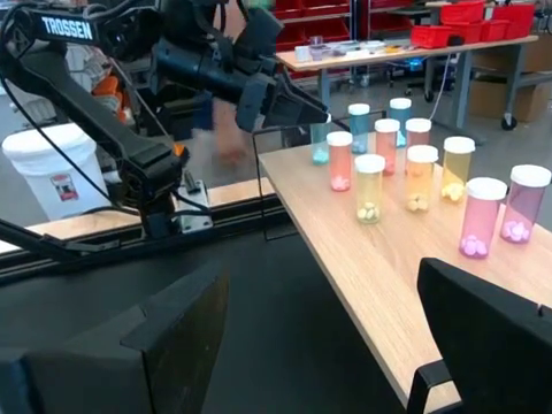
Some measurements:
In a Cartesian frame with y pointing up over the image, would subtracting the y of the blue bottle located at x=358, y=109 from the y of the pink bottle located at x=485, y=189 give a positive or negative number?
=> Negative
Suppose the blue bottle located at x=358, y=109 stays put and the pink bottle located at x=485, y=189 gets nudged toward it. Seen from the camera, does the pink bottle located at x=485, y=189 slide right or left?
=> Left
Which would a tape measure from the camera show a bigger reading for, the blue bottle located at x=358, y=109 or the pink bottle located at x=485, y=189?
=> The blue bottle
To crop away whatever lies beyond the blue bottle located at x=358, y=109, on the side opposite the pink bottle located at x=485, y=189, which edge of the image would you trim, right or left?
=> Left
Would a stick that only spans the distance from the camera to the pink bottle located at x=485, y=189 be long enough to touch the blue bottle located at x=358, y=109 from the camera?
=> No
